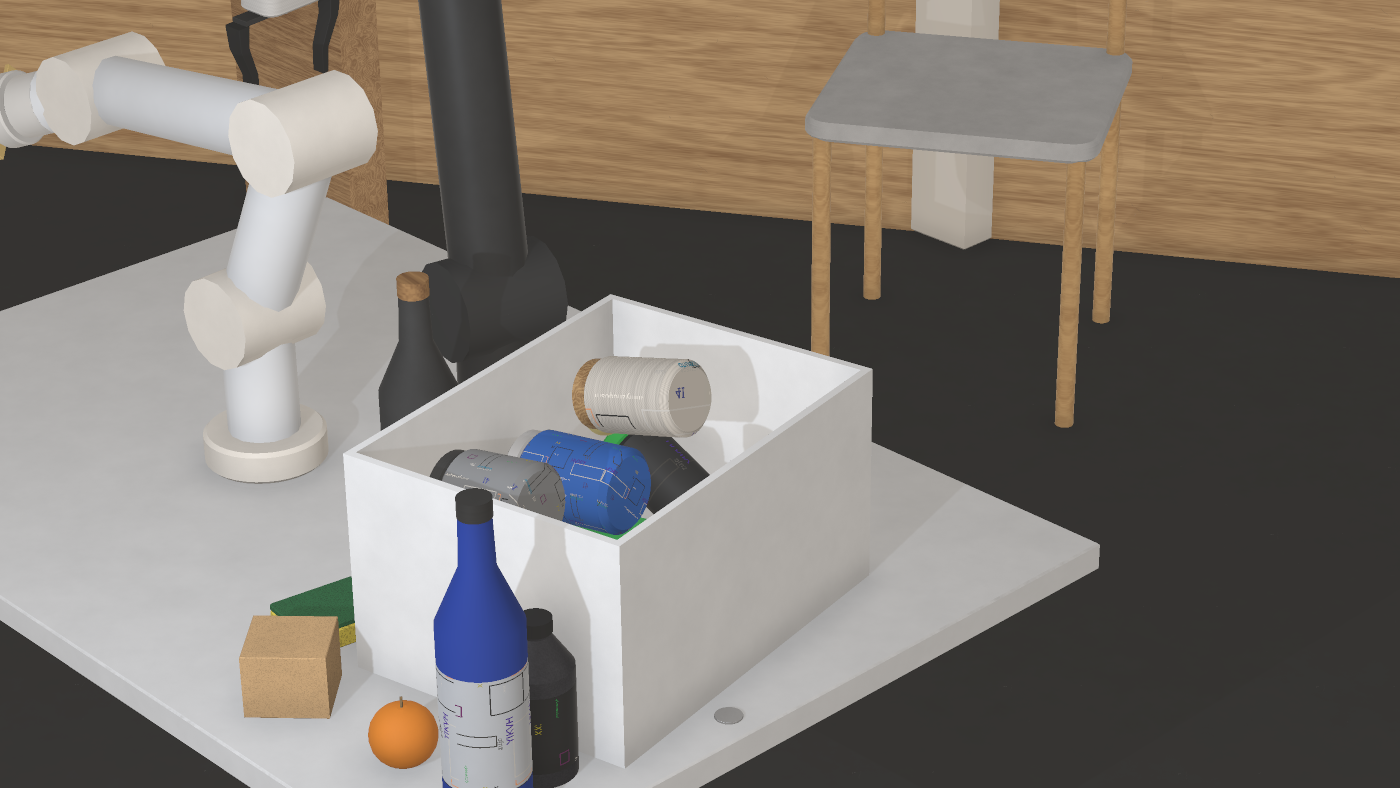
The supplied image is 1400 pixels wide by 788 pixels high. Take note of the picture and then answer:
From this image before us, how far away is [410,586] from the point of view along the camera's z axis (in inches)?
107.14

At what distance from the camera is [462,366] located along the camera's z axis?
120.77 inches

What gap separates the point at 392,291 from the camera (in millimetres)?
3537

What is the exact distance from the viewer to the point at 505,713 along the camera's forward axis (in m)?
2.516

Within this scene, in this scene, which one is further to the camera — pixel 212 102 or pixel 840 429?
pixel 212 102

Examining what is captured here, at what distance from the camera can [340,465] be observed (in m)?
3.156

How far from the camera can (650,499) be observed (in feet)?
9.597

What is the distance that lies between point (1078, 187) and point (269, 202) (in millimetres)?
1803

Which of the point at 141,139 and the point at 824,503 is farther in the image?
the point at 141,139

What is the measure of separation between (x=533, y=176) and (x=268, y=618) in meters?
2.774

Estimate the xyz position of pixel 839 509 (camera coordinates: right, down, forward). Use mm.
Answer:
(130, 107, 2861)

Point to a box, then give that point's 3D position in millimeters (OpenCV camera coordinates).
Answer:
(290, 667), at (-360, 240, 2704)

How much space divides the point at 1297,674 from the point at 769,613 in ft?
4.682

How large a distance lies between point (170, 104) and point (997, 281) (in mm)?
2292

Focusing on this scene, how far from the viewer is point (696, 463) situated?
2.937m

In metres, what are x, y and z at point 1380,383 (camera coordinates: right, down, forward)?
(1.057, -0.016, 4.777)

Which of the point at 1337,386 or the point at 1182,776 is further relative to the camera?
the point at 1337,386

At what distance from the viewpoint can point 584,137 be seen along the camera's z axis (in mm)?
5410
